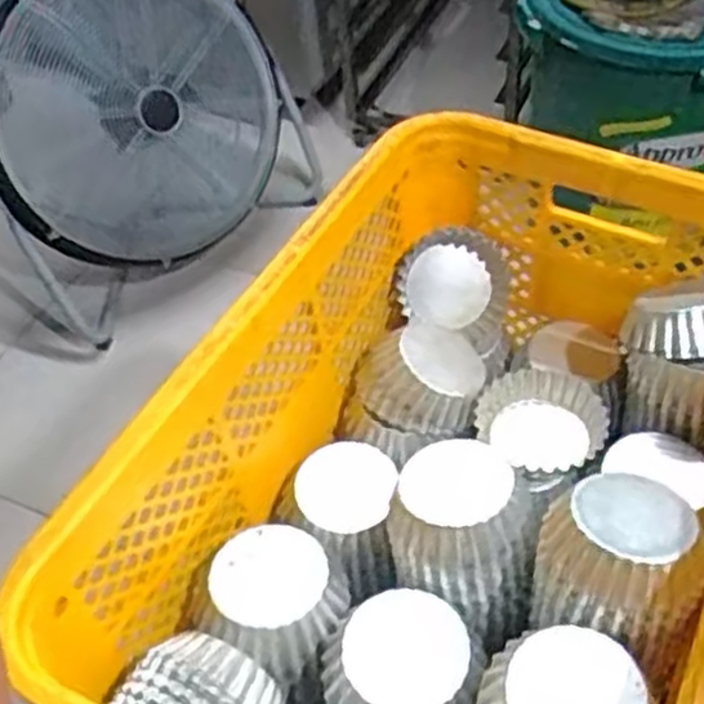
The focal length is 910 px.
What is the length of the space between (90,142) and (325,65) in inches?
21.89

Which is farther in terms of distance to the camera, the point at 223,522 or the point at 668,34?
the point at 668,34

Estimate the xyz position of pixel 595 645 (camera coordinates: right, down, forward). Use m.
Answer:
(0.138, 0.166, 0.517)

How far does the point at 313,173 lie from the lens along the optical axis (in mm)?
2040

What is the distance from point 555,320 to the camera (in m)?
0.825

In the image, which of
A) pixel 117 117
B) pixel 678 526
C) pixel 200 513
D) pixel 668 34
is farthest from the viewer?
pixel 117 117

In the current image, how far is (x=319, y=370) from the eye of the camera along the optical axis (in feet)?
2.329

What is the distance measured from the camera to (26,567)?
1.613 feet

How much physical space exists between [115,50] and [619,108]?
0.896 metres

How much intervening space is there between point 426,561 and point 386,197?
29.5cm

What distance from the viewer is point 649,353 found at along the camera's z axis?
2.178 ft

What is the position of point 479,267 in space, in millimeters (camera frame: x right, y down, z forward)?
(115, -77, 816)

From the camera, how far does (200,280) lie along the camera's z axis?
1839 mm

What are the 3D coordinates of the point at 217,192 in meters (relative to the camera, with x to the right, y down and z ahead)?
(-0.252, -0.300, 1.719)

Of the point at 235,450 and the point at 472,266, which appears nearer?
the point at 235,450

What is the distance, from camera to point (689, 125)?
1485mm

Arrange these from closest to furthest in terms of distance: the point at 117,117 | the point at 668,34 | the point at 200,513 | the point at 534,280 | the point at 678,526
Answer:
the point at 678,526 < the point at 200,513 < the point at 534,280 < the point at 668,34 < the point at 117,117

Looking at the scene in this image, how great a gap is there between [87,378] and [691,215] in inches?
51.90

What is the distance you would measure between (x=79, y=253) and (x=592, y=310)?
1116 millimetres

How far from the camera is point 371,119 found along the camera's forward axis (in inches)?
82.64

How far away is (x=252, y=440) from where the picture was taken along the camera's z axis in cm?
64.6

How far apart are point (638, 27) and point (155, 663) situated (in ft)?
4.016
